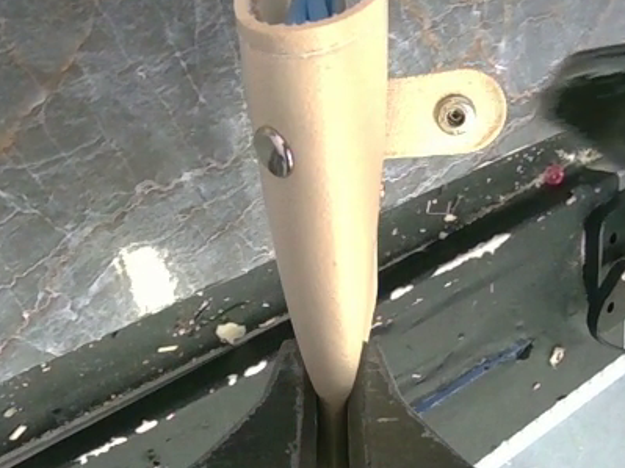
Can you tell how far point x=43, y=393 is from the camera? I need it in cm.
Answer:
20.2 cm
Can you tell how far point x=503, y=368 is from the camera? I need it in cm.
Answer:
31.5 cm
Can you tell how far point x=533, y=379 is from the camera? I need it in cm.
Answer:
33.1 cm
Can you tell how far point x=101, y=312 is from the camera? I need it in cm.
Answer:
20.2 cm
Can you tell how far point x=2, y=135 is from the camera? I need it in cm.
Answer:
17.6 cm
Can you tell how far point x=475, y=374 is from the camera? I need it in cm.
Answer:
30.4 cm
